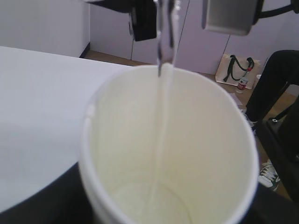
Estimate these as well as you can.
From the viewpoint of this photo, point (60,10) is 124 centimeters away.
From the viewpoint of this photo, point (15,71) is 40 centimeters away.
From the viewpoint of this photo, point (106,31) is 195 centimeters away.
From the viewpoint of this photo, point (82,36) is 178 centimeters away.
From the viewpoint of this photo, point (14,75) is 39 centimeters away.
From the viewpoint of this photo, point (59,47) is 135 centimeters away.
